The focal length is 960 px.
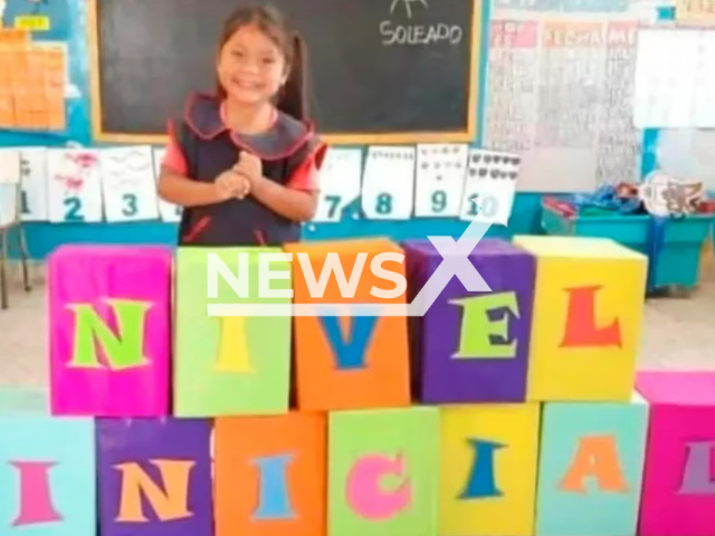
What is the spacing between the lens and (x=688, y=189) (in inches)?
170

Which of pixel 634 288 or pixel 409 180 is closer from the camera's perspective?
pixel 634 288

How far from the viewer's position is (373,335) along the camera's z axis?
1436mm

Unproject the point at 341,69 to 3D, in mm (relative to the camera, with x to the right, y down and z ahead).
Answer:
(-71, -867, 4215)

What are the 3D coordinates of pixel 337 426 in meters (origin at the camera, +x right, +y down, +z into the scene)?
(-0.03, 0.24, 1.44)

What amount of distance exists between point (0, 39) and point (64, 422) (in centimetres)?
323

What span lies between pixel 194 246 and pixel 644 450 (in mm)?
869

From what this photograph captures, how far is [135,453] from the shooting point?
142 centimetres

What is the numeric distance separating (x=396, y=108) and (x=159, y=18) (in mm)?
1093

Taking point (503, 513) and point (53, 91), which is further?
point (53, 91)

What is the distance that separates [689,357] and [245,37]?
2.42m

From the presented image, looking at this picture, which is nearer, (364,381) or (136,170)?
(364,381)

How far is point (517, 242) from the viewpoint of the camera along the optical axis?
1545 millimetres

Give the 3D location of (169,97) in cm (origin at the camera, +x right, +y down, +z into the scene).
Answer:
(-82, -74, 419)

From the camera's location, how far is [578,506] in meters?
1.52

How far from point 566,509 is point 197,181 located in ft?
2.87

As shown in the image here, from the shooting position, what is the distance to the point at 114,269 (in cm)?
138

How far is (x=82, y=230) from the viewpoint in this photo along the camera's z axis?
14.3 feet

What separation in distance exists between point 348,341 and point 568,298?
346mm

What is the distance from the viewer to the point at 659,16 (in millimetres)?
4379

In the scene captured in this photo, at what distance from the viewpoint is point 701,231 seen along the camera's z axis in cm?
436
